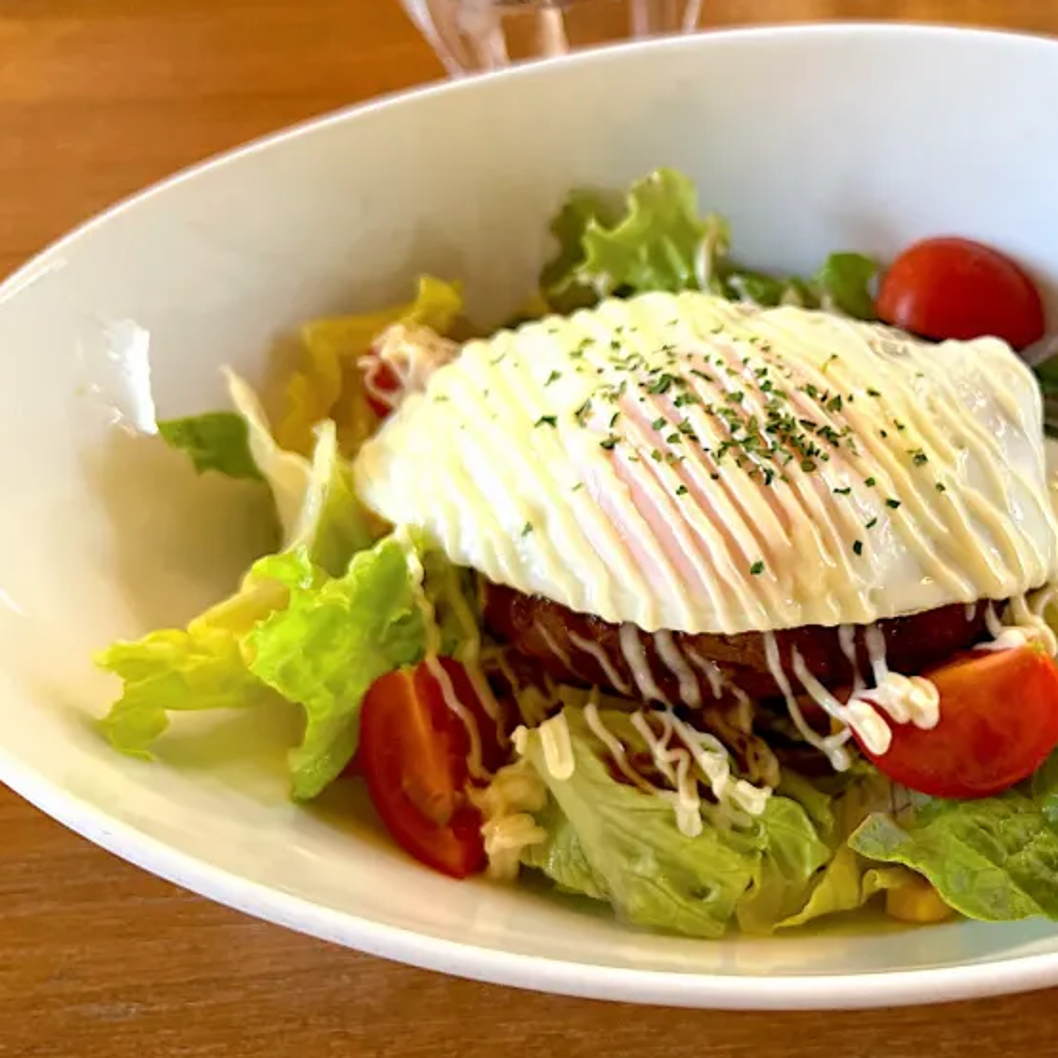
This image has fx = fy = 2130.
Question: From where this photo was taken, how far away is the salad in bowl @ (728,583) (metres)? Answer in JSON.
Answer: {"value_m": 0.315}

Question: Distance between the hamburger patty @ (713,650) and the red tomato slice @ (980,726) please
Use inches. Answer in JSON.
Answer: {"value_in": 1.6}

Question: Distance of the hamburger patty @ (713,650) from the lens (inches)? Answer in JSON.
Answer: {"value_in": 12.6}

